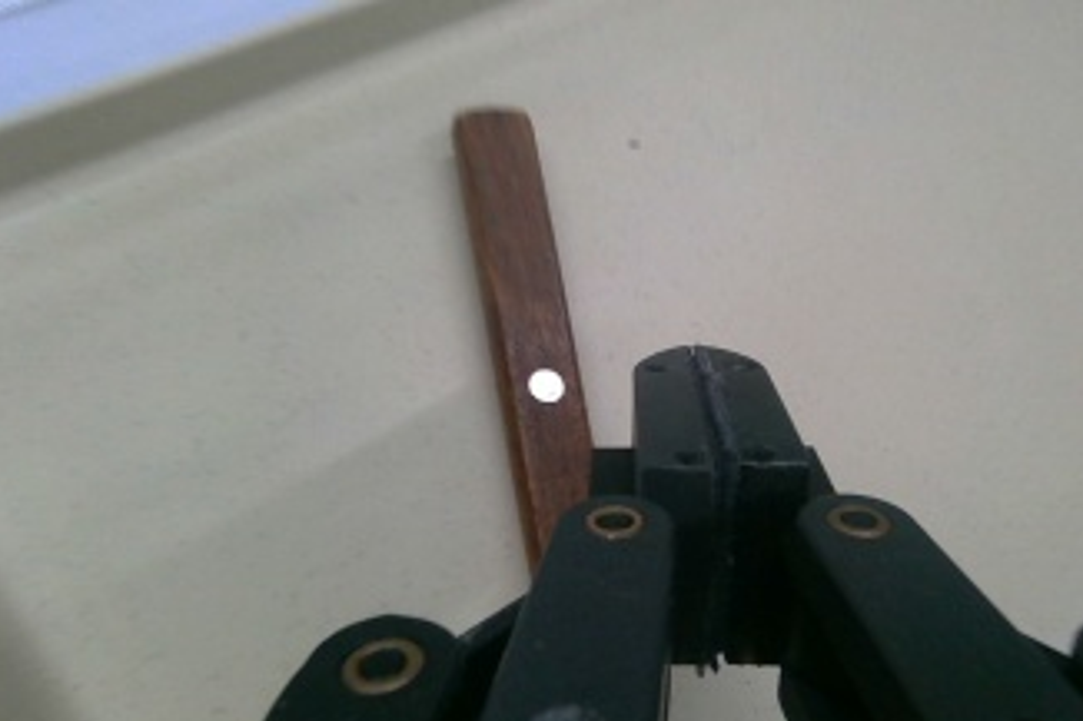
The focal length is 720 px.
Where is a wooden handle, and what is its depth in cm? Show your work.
Location: (493, 134)
Edges: (492, 341), (571, 327)
Size in pixels = sqrt((571 - 492)**2 + (341 - 327)**2) = 80 px
Actual size ~ 1.5 cm
Depth = focal length * actual size / size in pixels = 720 * 1.5 / 80 = 13.5 cm
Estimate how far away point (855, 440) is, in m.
0.15
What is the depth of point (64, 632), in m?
0.11
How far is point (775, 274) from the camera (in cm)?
16.1
